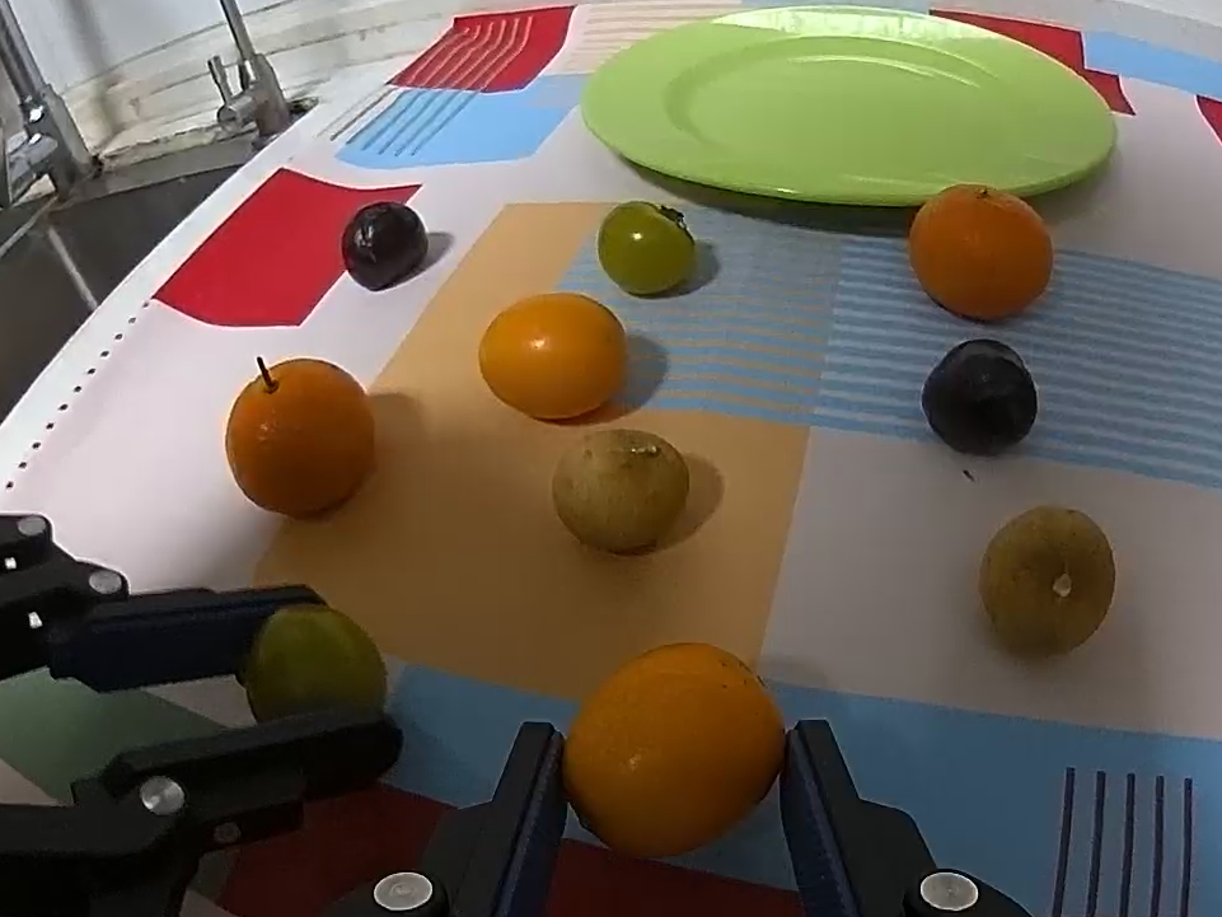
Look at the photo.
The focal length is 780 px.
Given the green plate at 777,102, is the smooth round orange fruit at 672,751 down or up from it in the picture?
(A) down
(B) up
(A)
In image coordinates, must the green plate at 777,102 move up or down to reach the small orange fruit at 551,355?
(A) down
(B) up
(A)
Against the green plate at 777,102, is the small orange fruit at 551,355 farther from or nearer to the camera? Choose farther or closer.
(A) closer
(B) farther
(A)
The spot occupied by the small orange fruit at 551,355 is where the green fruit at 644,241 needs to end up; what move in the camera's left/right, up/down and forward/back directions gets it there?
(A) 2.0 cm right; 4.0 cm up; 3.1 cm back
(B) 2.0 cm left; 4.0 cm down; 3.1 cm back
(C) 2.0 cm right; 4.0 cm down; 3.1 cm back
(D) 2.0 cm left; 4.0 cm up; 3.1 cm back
(B)
